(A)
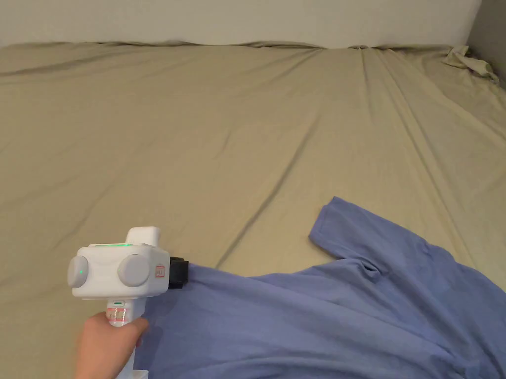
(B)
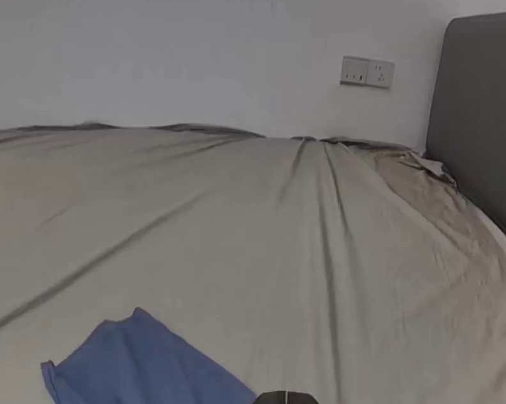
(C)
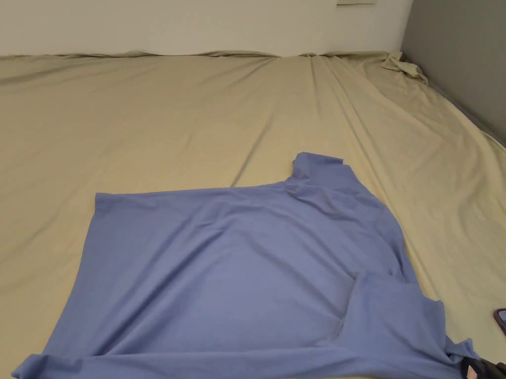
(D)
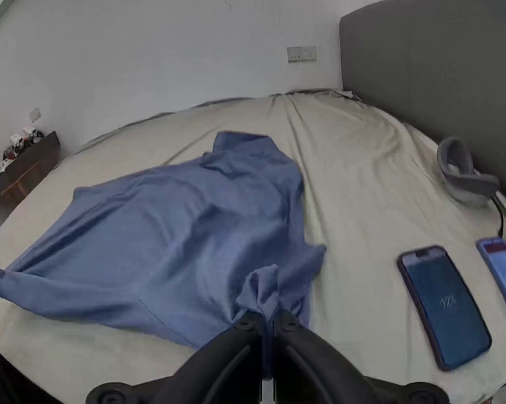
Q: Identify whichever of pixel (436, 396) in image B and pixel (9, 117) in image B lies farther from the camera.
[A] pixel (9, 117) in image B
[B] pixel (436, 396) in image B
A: [A] pixel (9, 117) in image B
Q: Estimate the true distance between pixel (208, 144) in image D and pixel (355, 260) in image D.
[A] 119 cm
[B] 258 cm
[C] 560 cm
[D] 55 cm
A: [D] 55 cm
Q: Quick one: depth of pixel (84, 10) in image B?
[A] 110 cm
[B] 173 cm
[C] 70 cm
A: [A] 110 cm
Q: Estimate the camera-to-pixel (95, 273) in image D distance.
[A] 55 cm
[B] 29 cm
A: [B] 29 cm
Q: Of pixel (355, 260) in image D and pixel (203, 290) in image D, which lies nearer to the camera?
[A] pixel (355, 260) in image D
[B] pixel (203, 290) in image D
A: [B] pixel (203, 290) in image D
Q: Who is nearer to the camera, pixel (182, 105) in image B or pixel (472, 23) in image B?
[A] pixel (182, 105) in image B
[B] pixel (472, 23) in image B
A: [B] pixel (472, 23) in image B
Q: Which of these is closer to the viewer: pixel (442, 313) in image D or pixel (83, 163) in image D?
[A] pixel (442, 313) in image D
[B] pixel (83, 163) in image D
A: [A] pixel (442, 313) in image D
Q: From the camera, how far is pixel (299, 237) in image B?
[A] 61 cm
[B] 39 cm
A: [A] 61 cm
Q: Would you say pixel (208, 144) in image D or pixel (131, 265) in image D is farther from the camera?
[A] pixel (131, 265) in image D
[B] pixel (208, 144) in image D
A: [B] pixel (208, 144) in image D
